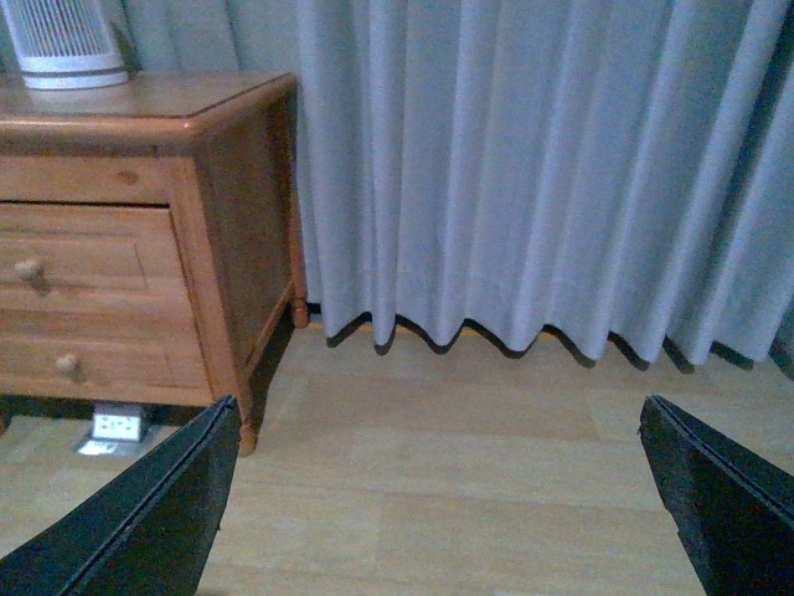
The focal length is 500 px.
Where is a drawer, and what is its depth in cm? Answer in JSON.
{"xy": [92, 185], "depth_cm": 50.7}
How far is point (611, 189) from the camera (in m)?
0.782
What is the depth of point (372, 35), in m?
0.677
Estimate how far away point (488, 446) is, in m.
0.793
